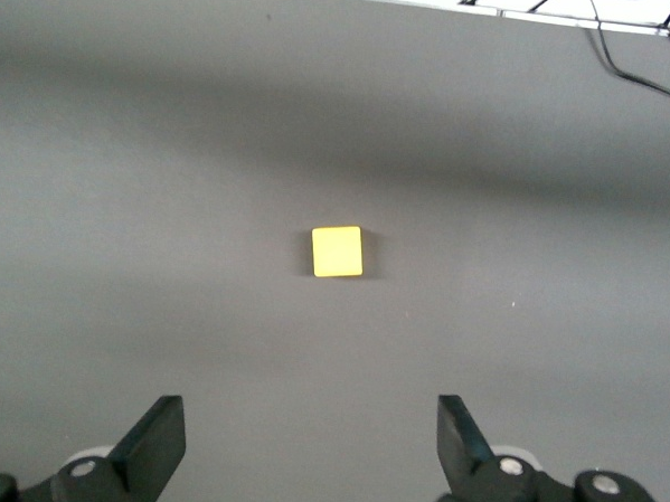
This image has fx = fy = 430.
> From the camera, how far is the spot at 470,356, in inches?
The depth is 19.8 in.
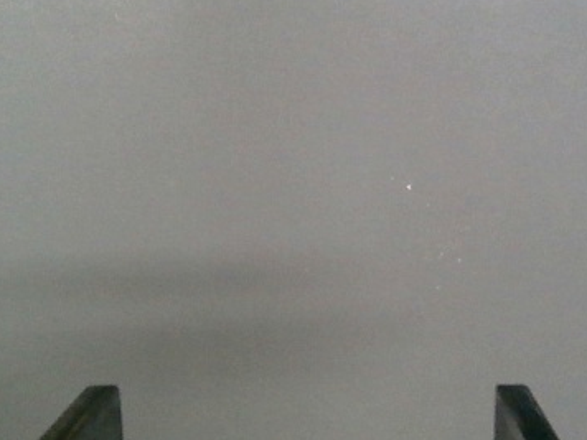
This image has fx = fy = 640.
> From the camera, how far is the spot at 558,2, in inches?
The depth is 20.7 in.
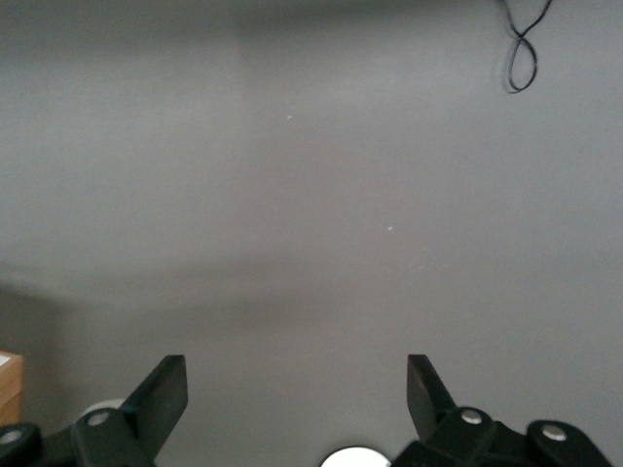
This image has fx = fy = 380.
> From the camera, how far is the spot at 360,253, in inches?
The depth is 24.1 in.
